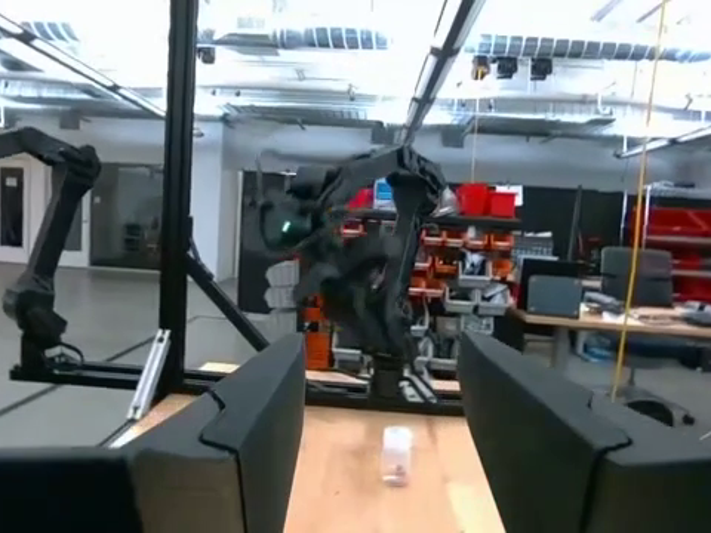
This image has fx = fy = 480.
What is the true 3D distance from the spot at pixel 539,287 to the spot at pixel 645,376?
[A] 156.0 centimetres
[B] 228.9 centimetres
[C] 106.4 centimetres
[B] 228.9 centimetres
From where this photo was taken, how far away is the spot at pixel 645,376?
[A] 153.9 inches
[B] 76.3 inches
[A] 153.9 inches
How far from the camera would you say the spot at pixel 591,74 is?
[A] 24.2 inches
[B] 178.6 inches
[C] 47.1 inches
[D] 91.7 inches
[B] 178.6 inches
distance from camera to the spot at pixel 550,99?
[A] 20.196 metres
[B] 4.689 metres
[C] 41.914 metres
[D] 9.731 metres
[B] 4.689 metres
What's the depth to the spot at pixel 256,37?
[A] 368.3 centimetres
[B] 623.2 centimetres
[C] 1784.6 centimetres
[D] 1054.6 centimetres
[A] 368.3 centimetres
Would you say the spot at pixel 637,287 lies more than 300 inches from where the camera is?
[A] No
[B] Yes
[A] No
